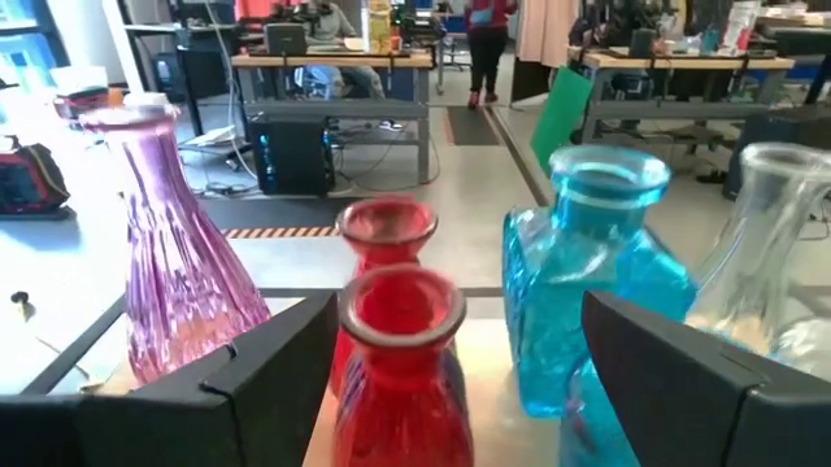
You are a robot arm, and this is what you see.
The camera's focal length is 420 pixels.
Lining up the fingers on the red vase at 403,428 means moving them 2 cm left and 4 cm down.
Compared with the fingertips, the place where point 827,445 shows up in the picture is lower.
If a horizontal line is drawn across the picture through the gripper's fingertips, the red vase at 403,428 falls below it.
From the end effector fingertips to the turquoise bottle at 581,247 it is 8 cm.
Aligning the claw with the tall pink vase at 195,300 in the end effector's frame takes 11 cm left and 4 cm down.
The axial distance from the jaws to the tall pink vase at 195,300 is 7 cm.
